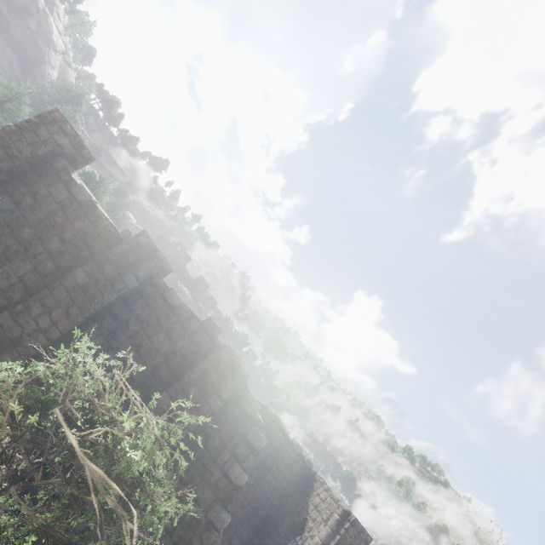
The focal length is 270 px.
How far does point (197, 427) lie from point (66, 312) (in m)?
4.86

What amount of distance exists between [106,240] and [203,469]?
7353 mm

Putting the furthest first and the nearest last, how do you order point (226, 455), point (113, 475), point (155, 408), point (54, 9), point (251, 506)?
1. point (54, 9)
2. point (251, 506)
3. point (226, 455)
4. point (155, 408)
5. point (113, 475)

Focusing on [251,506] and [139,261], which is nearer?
[139,261]

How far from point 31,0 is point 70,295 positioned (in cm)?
6127

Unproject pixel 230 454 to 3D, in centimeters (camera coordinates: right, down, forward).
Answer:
(-123, 529, 793)

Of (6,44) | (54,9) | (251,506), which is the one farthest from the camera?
(54,9)

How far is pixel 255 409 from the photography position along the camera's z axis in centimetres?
829

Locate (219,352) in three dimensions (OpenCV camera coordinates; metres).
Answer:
(-1.58, 2.38, 8.07)

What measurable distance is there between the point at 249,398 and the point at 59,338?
561cm

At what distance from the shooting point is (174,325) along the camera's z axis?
8344mm

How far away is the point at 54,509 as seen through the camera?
212cm

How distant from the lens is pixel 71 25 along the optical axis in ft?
221

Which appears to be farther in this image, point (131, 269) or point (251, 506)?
point (251, 506)

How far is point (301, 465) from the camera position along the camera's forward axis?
16953mm

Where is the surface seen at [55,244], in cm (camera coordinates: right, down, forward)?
(-648, -83, 815)

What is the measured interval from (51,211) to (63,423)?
28.5 feet

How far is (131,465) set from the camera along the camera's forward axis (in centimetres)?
222

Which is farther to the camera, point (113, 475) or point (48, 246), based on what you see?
point (48, 246)

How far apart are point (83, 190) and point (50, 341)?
465 centimetres

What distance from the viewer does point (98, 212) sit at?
8.63 m

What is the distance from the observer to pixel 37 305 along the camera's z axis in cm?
736

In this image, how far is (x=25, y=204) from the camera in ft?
27.0
